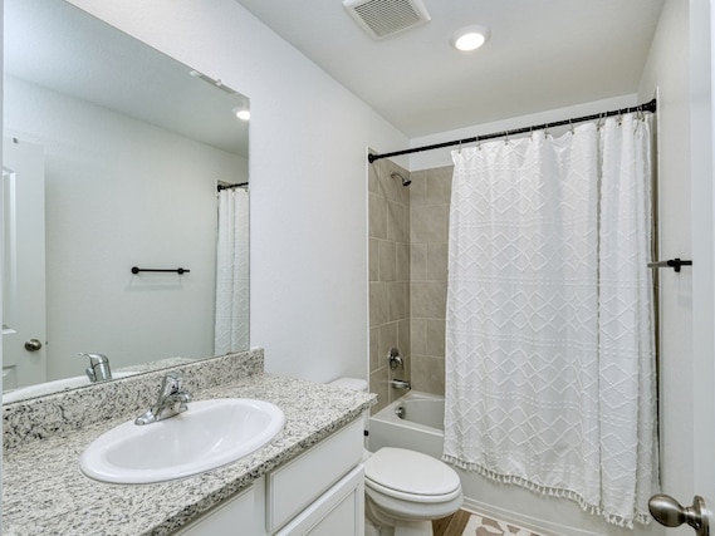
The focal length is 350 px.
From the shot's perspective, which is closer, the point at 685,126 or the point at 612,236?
the point at 685,126

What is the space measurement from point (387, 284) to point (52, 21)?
2009 millimetres

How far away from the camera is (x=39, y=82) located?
0.90m

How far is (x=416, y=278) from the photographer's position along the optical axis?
2805 mm

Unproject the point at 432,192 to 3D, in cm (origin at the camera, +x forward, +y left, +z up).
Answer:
(277, -59, 59)

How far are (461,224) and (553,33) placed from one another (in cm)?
95

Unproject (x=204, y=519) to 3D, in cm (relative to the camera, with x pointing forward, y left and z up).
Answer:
(67, 29, -48)

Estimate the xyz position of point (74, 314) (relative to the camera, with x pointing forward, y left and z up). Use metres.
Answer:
(0.97, 0.79, -0.13)

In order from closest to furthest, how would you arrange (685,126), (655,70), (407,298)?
(685,126) → (655,70) → (407,298)

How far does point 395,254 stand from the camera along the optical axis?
2.59 metres

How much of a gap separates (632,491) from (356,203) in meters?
1.92

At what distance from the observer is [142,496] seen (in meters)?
0.63

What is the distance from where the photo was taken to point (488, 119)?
2493 millimetres

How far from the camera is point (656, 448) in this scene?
62.1 inches

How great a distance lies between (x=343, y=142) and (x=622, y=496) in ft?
7.19

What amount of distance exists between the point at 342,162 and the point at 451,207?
0.69m

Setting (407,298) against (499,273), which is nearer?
(499,273)

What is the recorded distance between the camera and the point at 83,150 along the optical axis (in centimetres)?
98

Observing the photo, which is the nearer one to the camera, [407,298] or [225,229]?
[225,229]

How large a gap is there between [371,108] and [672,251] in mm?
1744

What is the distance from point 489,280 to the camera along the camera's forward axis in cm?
194

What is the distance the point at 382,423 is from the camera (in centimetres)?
221

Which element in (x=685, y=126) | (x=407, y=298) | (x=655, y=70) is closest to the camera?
(x=685, y=126)
